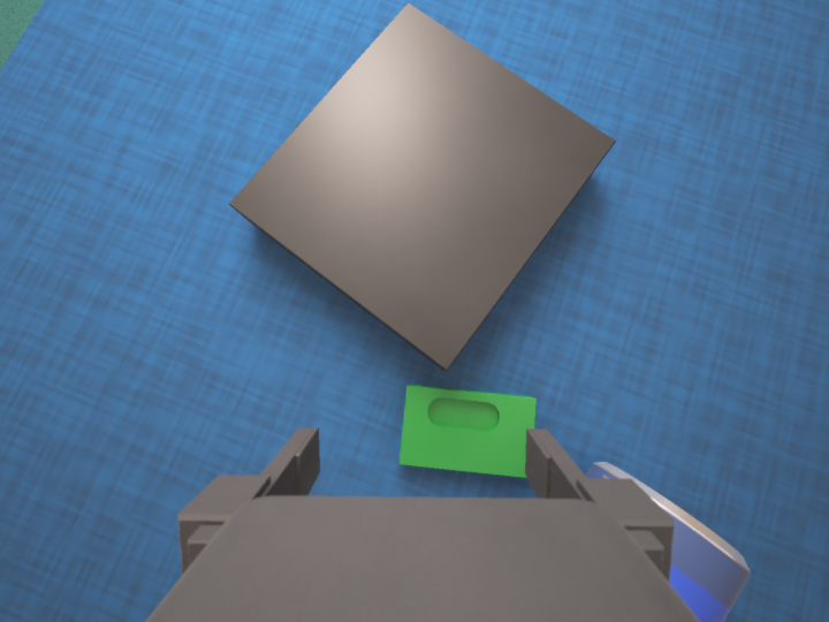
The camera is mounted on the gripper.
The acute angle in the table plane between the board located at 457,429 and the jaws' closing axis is 6°.
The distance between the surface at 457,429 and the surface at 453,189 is 15 centimetres.
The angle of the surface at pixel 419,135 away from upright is 90°.
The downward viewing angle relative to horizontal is 82°.
